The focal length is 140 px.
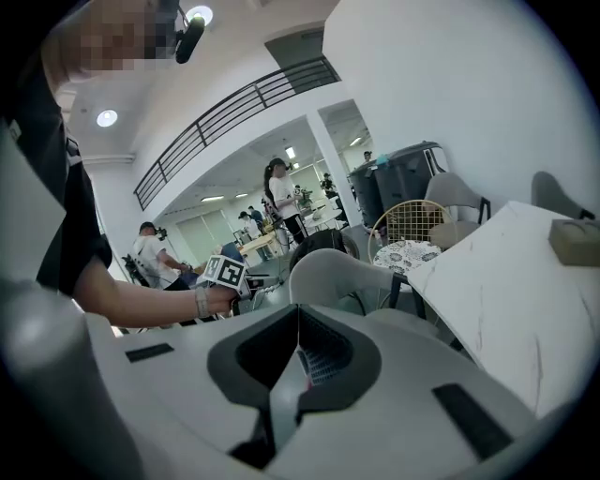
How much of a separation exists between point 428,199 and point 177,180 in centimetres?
454.9

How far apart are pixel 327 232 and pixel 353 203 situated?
6.237 feet

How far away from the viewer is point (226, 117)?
7.630 ft

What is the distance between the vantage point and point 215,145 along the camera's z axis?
2.422 metres

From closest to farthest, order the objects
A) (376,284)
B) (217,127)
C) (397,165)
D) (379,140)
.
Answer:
(376,284) → (397,165) → (379,140) → (217,127)

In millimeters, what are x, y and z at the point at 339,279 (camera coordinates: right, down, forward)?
(182, 202, 623)

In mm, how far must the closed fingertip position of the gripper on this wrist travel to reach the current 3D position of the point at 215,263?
271

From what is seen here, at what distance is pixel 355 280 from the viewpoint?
61.8cm

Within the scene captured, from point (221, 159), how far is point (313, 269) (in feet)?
10.229

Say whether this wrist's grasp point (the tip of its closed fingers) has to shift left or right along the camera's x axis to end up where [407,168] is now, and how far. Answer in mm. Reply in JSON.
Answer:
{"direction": "right", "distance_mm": 905}

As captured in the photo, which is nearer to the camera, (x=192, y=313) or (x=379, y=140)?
(x=192, y=313)

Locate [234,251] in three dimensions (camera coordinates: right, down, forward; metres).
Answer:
(-1.119, 0.264, 2.264)

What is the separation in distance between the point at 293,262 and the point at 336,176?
2.108m

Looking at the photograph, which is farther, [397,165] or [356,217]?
[356,217]

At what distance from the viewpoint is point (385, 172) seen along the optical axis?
3.815ft

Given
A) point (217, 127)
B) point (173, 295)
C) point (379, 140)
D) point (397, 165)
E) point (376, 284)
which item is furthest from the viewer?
point (217, 127)

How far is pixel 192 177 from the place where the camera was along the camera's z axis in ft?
8.710

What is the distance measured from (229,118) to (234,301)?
3.670 metres

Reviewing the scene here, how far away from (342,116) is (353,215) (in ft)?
8.279

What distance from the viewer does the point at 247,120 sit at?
7.361ft

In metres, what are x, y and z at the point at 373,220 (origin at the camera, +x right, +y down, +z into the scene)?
(1.130, -0.239, 2.029)

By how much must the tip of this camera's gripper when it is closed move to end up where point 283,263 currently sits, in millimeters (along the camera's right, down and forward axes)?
(-328, 495, 2633)

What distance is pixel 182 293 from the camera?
25.6 centimetres

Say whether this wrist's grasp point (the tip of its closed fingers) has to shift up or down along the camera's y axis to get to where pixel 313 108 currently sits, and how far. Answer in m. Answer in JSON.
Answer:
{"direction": "up", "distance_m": 2.499}

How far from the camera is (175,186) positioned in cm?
271.6

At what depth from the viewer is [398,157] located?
37.50 inches
